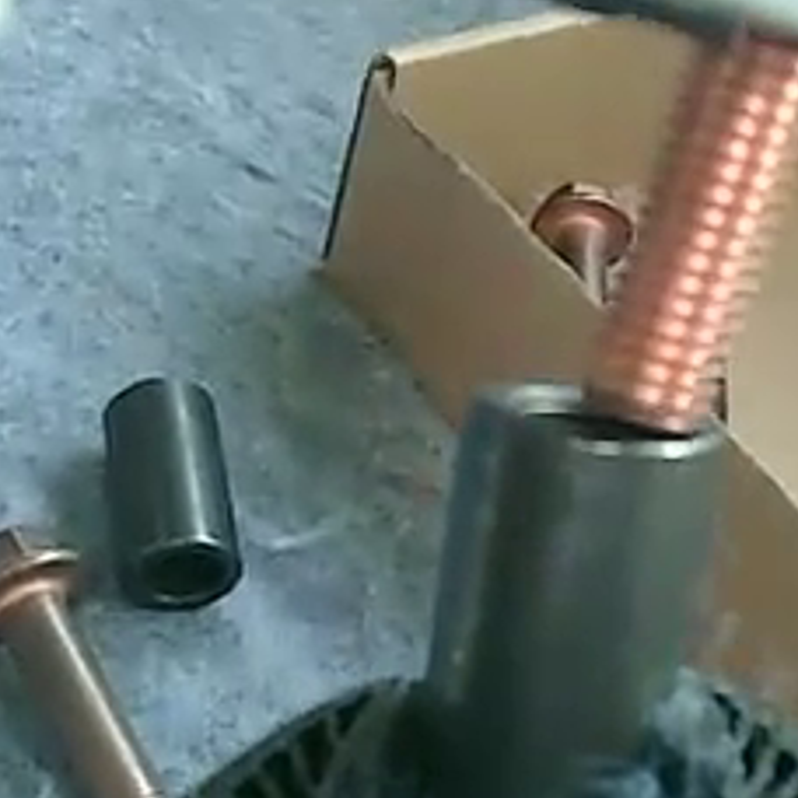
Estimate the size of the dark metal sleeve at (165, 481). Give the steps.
Real size ≈ 3.7 cm
Opposite edges: (151, 379), (184, 607)
Apparent size = √((184 − 151)² + (607 − 379)²) = 230 px
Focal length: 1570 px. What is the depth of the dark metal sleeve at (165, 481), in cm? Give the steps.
Depth = focal length × real size / apparent size = 1570 × 3.7 / 230 = 25.3 cm
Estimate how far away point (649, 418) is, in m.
0.101
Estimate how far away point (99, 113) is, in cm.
31.3
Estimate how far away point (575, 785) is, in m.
0.102
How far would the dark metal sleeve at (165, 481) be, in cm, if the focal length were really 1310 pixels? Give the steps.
Depth = focal length × real size / apparent size = 1310 × 3.7 / 230 = 21.1 cm
